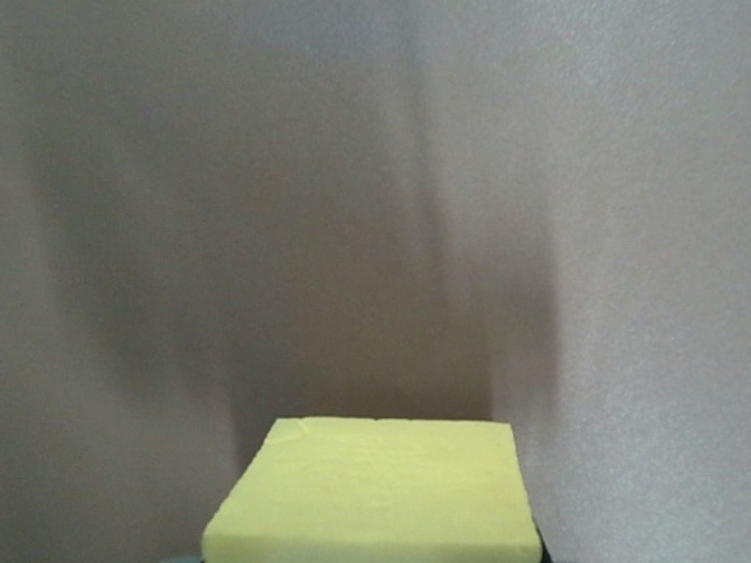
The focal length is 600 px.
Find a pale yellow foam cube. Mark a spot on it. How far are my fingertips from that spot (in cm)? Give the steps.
Where the fingertips would meet: pixel (389, 547), depth ~ 16.4 cm
Pale yellow foam cube: pixel (372, 546), depth ~ 11.1 cm
Forward = object depth - fingertip depth = 11.1 - 16.4 = -5.3 cm
Right of the fingertips ~ 0.0 cm
Down from the fingertips ~ -2.0 cm
Distance = sqrt(forward**2 + right**2 + down**2) = sqrt((-5.3)**2 + 0.0**2 + (-2.0)**2) = 5.7 cm
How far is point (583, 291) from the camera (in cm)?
16.8
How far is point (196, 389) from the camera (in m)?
0.182
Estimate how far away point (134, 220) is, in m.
0.174
